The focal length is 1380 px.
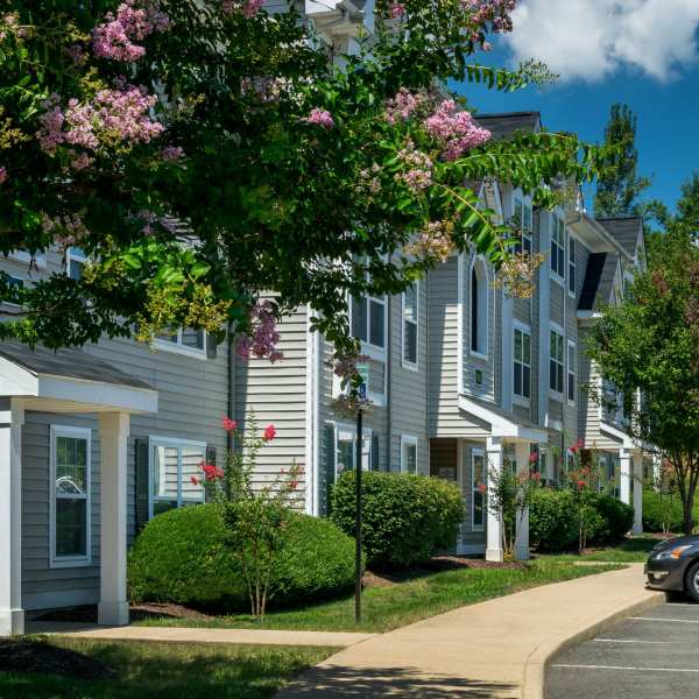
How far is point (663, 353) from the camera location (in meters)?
32.0

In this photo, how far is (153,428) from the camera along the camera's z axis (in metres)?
20.2

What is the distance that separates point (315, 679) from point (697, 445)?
76.7 ft

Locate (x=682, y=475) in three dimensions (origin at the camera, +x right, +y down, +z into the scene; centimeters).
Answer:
(827, 314, 3438)

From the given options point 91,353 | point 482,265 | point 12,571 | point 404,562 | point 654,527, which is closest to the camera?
point 12,571

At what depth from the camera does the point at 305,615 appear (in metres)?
17.2

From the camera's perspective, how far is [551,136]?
8633 millimetres

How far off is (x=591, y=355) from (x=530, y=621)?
1775cm

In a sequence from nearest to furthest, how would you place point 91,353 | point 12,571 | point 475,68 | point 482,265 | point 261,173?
point 261,173
point 475,68
point 12,571
point 91,353
point 482,265

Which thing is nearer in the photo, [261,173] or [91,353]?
[261,173]

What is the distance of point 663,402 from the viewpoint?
3209 cm

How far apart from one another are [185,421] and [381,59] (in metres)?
12.8

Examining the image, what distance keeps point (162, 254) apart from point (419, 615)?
9985 millimetres

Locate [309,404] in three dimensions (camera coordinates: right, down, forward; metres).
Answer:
(-0.66, 0.91, 22.77)

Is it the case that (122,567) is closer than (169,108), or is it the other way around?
(169,108)

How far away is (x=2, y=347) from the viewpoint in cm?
1453

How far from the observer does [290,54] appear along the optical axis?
9453mm

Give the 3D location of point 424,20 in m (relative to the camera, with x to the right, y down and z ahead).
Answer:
(0.50, -2.19, 9.22)

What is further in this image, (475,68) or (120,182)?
(475,68)

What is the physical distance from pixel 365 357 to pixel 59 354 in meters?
7.28

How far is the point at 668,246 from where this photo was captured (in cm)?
3388

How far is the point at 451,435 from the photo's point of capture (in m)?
29.6

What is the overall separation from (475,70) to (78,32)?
3089mm
